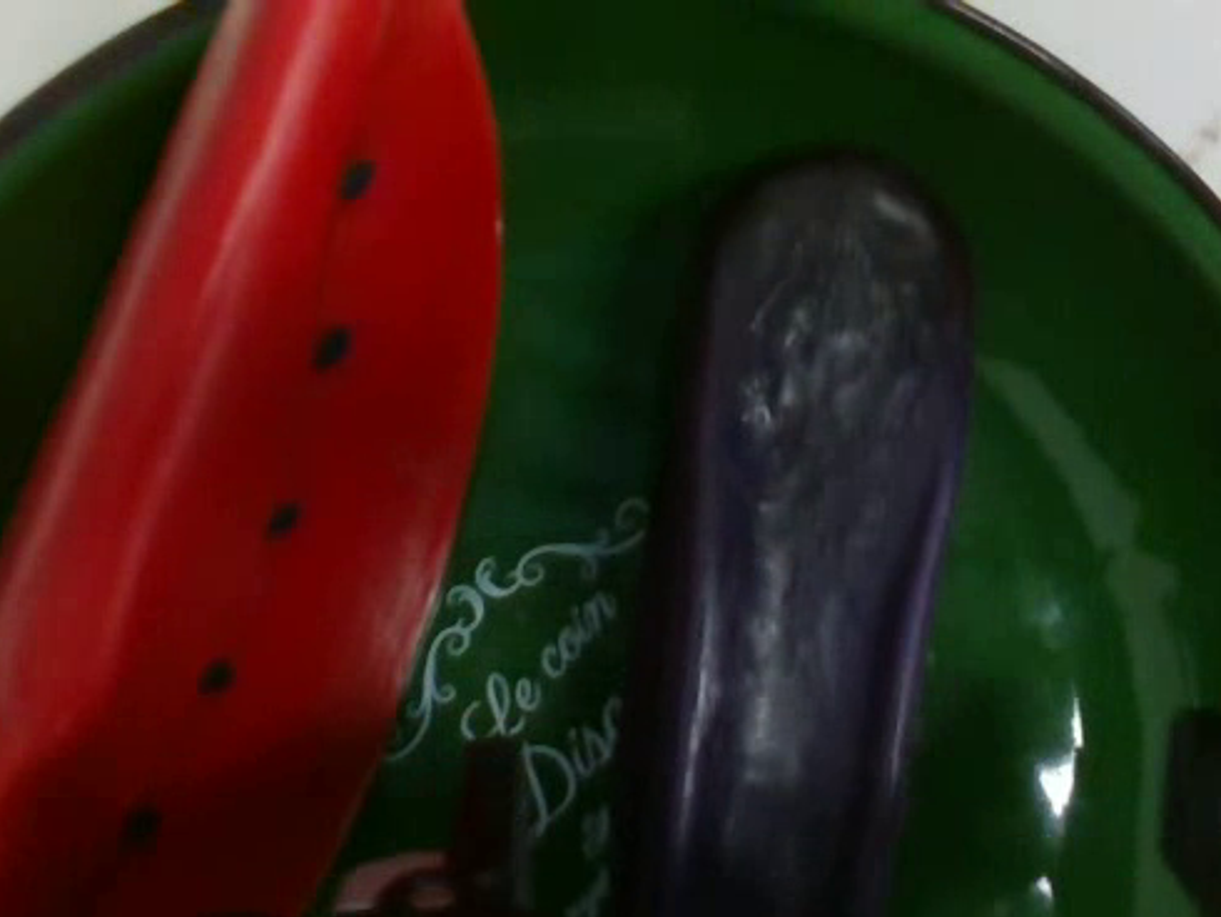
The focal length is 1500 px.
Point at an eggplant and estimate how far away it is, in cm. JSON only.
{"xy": [811, 571], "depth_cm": 18.5}
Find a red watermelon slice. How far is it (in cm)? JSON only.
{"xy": [220, 571], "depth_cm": 14.5}
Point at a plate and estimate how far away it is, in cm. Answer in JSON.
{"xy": [1092, 477], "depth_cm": 21.1}
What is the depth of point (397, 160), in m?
0.15
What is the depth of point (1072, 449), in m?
0.21
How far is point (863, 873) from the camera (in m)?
0.18
